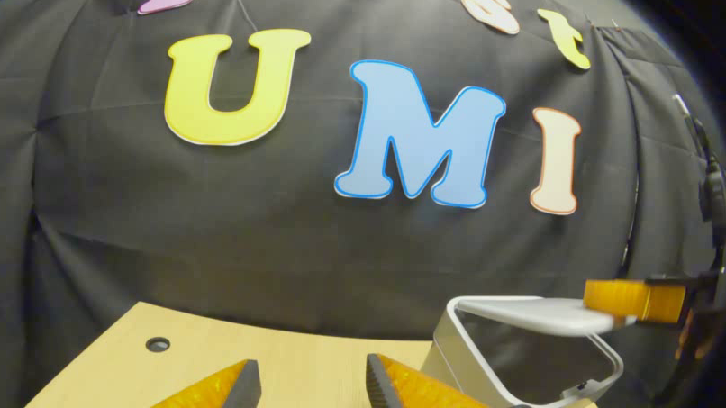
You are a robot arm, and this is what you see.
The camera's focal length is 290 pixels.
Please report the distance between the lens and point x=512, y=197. 0.705 m or so.
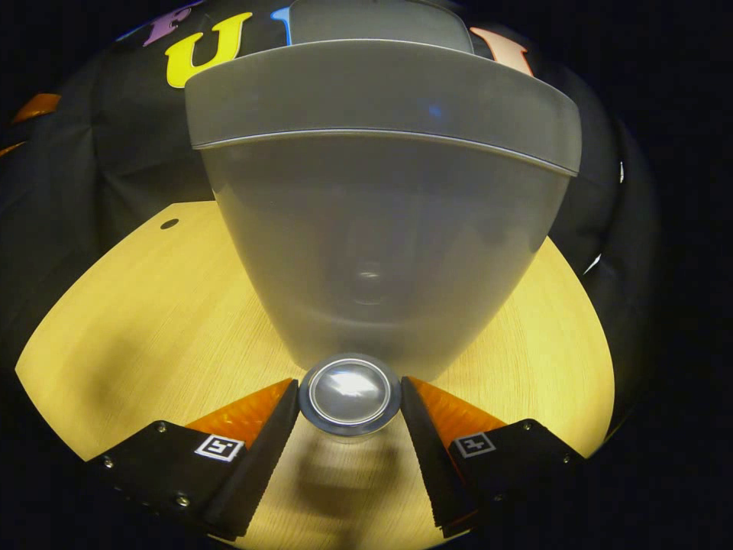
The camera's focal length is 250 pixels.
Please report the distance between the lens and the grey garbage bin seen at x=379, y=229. 0.095 m or so.
